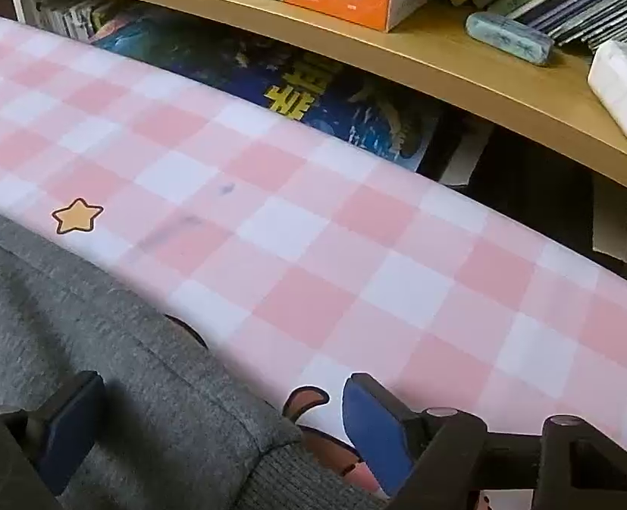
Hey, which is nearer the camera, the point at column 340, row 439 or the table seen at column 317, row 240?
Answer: the point at column 340, row 439
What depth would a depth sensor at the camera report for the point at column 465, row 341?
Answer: 184 millimeters
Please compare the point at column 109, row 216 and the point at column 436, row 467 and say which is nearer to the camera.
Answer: the point at column 436, row 467
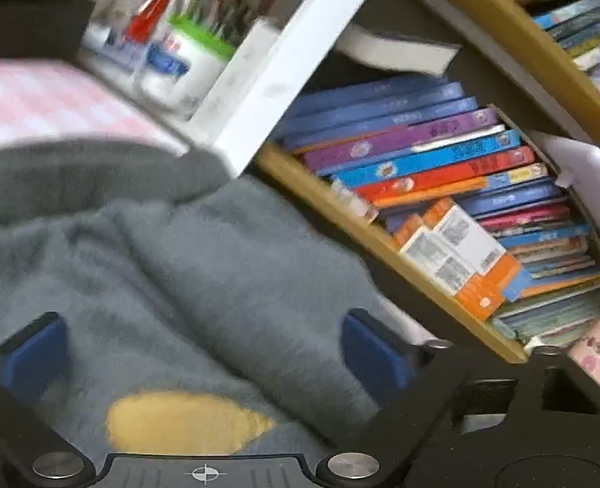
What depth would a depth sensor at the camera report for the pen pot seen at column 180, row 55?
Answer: 511 millimeters
